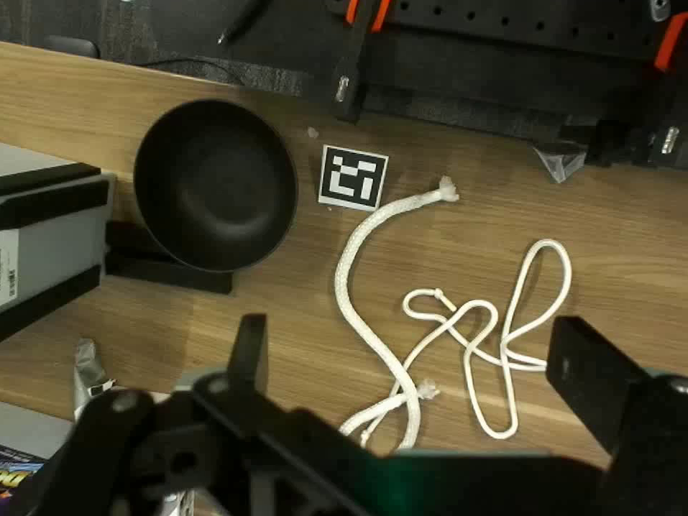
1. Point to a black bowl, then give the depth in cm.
(214,182), 57 cm
